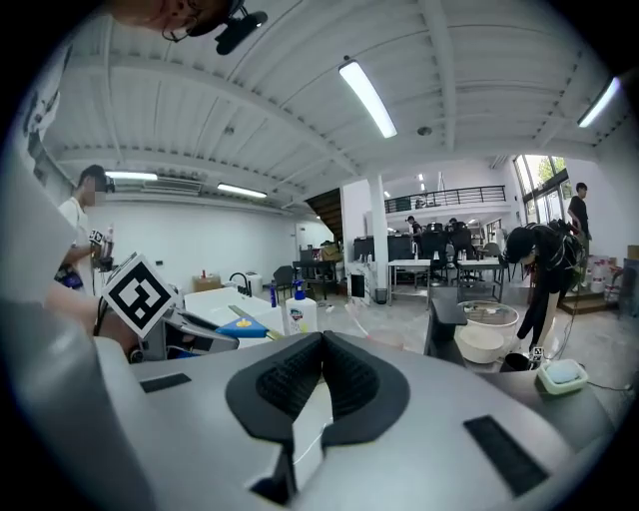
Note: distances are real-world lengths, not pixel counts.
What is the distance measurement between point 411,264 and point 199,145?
4.361m

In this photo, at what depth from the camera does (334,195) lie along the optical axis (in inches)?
171.47

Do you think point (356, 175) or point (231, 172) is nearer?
point (231, 172)

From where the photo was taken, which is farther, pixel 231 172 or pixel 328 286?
pixel 328 286

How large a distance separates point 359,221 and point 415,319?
317.9cm

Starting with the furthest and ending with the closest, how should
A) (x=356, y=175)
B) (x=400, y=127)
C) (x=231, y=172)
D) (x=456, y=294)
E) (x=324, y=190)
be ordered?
1. (x=324, y=190)
2. (x=356, y=175)
3. (x=231, y=172)
4. (x=456, y=294)
5. (x=400, y=127)

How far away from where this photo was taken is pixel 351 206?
4101 mm

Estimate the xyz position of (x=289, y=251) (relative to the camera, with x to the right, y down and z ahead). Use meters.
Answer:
(-1.312, -0.214, 5.996)

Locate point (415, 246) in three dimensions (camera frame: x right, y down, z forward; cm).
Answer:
(185.1, -20.3, 269.1)

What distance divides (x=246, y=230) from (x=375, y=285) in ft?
14.163

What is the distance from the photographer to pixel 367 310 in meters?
2.680

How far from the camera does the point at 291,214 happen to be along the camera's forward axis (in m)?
5.382

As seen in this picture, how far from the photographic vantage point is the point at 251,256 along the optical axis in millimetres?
4872

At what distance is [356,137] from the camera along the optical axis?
2.249 meters

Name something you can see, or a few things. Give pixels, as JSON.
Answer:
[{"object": "squeegee", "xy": [242, 326]}]

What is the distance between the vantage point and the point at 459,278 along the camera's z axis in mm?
2242

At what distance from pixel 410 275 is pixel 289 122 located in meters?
3.702

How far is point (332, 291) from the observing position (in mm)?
4112
